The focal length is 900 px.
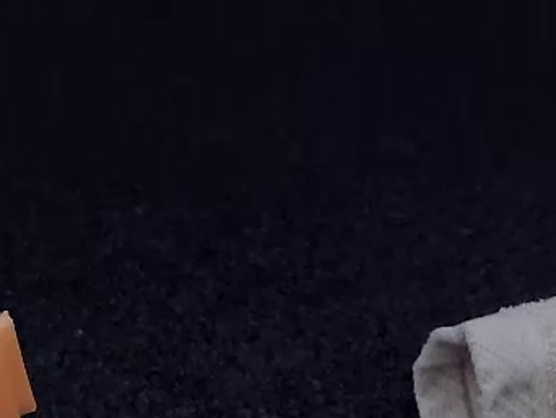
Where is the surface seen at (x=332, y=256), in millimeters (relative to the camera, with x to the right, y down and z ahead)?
(16, 14, 265)

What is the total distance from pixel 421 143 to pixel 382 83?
0.106 ft

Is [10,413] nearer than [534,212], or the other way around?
[10,413]

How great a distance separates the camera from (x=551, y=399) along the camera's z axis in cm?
19.4

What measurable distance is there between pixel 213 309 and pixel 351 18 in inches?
5.63

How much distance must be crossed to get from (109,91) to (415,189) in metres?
0.115

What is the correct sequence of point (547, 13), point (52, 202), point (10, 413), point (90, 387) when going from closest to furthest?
1. point (10, 413)
2. point (90, 387)
3. point (52, 202)
4. point (547, 13)

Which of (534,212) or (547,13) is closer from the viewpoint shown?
(534,212)

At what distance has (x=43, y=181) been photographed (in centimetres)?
28.6

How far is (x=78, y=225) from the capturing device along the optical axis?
0.273 metres

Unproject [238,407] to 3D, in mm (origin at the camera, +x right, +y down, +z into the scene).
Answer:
(-11, 52, 232)

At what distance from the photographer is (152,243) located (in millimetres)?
268

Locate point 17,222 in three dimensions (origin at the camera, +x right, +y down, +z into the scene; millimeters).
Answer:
(-84, 4, 274)

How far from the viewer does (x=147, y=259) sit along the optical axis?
0.265 m

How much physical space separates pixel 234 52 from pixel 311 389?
0.469 ft

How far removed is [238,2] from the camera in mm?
350

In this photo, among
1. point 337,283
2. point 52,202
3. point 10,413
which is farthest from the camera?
point 52,202

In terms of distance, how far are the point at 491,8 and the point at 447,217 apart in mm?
115

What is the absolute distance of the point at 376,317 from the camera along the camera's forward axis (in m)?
0.250

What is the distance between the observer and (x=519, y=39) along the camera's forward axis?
0.333 metres

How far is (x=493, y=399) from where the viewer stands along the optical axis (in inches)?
7.63

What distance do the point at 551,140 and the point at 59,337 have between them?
0.175 meters

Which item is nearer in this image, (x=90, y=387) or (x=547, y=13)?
(x=90, y=387)
